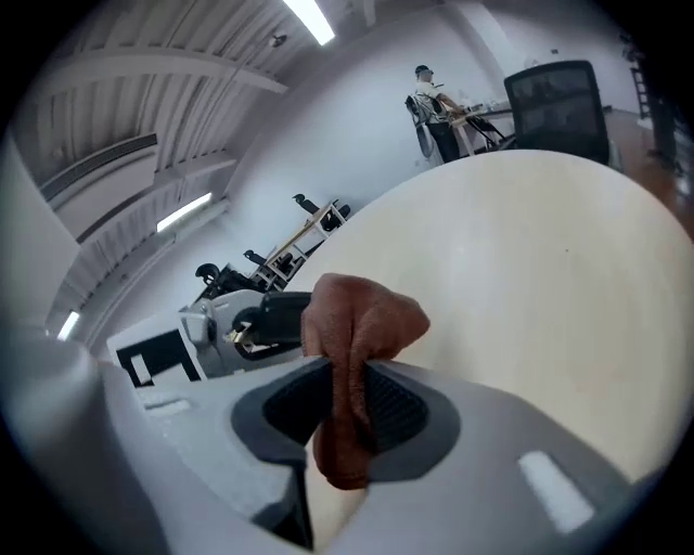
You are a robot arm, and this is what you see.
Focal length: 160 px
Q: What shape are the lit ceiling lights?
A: They are long, narrow rectangular strips.
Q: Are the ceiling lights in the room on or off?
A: They are on.
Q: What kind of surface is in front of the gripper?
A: It is a smooth, pale cream-coloured tabletop.
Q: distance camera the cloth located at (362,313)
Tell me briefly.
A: It's about 0.1 m away.
